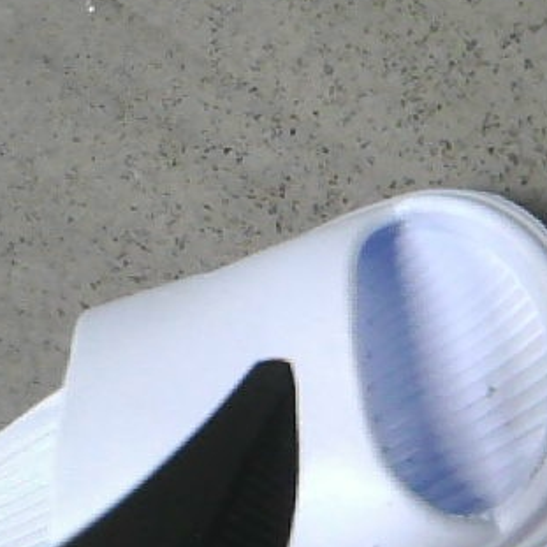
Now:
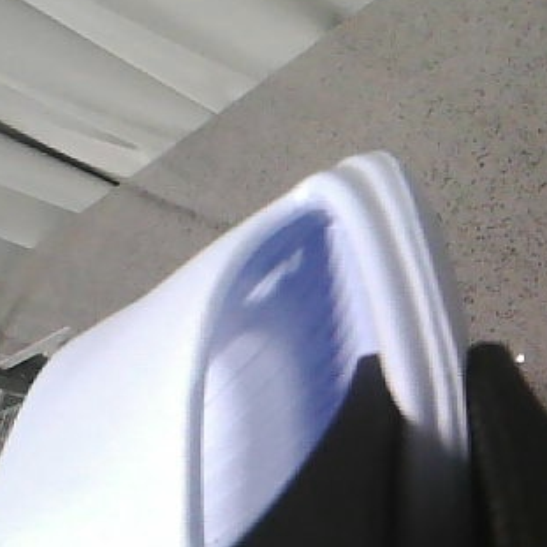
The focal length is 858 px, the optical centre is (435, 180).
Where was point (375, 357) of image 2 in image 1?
moved
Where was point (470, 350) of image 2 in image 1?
on the gripper
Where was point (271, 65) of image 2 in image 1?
out of view
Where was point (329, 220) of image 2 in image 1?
moved
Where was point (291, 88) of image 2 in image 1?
out of view
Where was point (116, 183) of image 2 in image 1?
out of view
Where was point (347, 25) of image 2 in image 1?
out of view
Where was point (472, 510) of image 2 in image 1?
on the gripper
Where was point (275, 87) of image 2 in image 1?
out of view
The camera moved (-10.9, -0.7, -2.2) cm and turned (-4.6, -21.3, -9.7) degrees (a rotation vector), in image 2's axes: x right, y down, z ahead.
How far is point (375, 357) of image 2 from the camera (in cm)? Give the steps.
In image 1: it moved, so can't triangulate
Depth: about 11.2 cm
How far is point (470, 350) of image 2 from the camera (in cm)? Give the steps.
In image 1: it moves with the camera, so can't triangulate
Depth: about 11.5 cm
